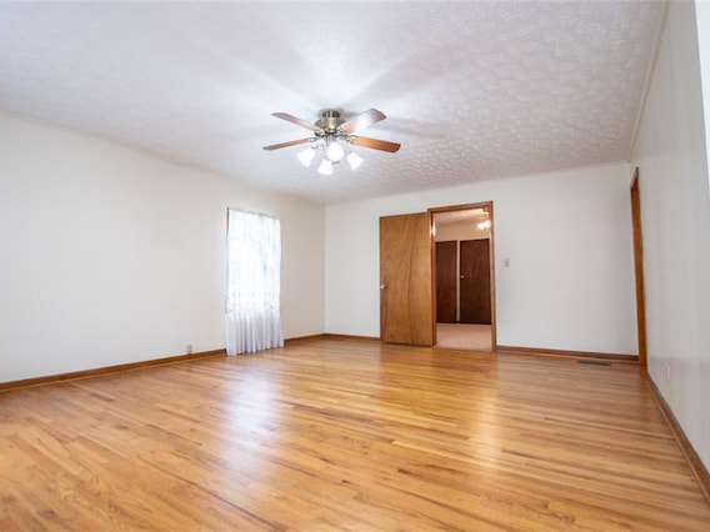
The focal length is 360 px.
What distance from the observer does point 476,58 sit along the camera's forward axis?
8.33 feet

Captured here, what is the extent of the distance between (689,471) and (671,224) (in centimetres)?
137

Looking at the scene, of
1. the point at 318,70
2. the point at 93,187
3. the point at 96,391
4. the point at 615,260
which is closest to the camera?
the point at 318,70

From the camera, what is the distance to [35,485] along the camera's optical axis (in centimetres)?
170

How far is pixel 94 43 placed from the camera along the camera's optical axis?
2357 mm

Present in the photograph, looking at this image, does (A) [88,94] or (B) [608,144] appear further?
(B) [608,144]

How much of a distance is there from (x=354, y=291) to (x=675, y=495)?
541 cm

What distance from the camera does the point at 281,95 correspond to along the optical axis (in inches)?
118

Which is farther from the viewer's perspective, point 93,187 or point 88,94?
point 93,187

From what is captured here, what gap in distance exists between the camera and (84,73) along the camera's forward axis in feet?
8.81

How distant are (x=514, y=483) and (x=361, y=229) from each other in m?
5.40

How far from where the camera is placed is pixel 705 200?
1.55m

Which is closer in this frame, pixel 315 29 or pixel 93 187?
pixel 315 29

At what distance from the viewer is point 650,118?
9.35ft

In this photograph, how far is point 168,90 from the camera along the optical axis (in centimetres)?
293

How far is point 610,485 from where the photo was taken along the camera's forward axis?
1.70m

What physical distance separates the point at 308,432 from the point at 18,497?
1.41 metres

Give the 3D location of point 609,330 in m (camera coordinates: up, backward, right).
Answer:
(-0.83, -4.69, 3.27)

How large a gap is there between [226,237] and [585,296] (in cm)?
502

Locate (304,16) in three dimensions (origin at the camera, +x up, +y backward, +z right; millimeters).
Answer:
(1483, -2136, -303)

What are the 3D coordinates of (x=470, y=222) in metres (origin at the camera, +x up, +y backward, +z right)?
(1.13, -9.45, 3.01)

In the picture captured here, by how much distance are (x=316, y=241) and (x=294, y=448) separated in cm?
517

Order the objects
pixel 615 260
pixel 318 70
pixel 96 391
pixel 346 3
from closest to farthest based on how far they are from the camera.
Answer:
pixel 346 3 < pixel 318 70 < pixel 96 391 < pixel 615 260
